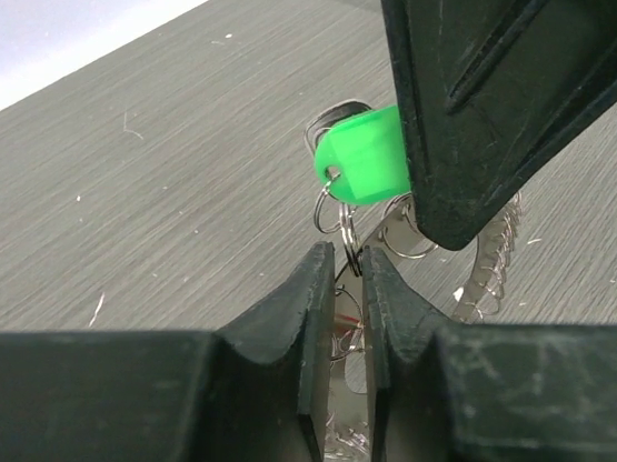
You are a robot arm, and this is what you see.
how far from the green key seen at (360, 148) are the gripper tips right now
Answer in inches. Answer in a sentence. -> The straight-line distance between the gripper tips and the green key seen at (360, 148) is 1.8 in.
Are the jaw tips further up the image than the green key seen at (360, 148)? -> No.
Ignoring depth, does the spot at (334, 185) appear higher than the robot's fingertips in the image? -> Yes.
